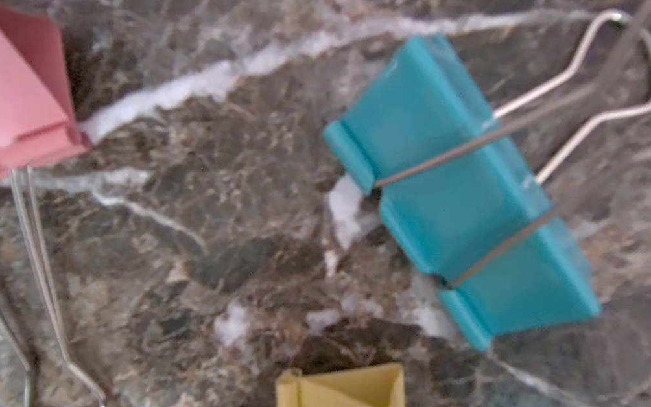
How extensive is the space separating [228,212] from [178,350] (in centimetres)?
3.2

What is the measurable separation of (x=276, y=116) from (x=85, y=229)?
0.048 meters

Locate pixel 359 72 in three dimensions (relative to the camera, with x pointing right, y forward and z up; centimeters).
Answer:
(0.7, 9.1, 2.4)

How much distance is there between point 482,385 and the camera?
3.61 inches

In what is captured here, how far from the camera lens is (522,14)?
88 millimetres

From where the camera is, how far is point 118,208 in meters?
0.096

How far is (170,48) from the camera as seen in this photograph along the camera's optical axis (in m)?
0.094

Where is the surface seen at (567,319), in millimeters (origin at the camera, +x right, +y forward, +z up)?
(41, 71, -19)

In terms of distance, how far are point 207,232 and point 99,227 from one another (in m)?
0.024

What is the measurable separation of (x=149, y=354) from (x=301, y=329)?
1.38 inches

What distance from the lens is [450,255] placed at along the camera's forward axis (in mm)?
80

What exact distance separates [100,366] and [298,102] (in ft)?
0.233

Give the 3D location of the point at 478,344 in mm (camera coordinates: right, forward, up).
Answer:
(30, 83, -26)

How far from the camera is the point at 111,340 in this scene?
9.8 centimetres

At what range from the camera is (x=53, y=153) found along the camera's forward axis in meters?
0.089

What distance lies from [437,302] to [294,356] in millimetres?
33

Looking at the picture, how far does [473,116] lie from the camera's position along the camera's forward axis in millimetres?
71

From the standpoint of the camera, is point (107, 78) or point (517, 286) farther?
point (107, 78)

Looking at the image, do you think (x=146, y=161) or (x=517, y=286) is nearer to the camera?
(x=517, y=286)

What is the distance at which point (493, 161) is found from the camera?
7.0cm
